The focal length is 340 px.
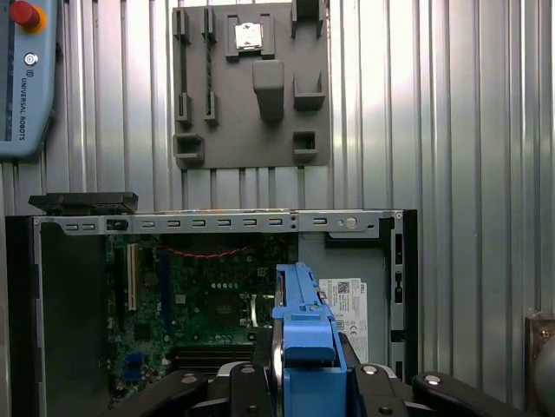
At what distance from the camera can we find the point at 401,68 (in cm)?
46.1

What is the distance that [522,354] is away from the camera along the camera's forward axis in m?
0.465

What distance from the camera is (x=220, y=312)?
45.1 centimetres

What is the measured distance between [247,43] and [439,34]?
0.851 feet

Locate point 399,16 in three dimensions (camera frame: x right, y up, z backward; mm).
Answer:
(165, 266, -460)

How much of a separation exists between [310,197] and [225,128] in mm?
147

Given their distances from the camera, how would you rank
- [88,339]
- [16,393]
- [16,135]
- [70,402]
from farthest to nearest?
1. [16,135]
2. [88,339]
3. [70,402]
4. [16,393]

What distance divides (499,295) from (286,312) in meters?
0.445

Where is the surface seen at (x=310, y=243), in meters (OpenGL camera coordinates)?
(0.029, -0.027, -0.308)

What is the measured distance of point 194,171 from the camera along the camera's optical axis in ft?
1.535

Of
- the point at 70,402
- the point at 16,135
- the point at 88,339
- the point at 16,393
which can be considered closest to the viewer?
the point at 16,393

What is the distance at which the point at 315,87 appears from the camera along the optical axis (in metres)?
0.457

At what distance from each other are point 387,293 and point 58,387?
32.7 cm

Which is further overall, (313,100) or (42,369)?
(313,100)

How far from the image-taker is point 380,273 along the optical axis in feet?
1.001

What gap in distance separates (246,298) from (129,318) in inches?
6.28

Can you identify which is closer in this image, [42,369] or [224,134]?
[42,369]

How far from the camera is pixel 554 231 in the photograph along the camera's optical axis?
18.15 inches

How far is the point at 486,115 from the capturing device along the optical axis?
460 mm

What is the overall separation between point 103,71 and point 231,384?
0.499 m

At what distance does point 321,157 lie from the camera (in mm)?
461

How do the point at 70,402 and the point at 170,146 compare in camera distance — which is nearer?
the point at 70,402

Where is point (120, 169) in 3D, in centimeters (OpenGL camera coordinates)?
(-21.7, 6.0, -47.1)
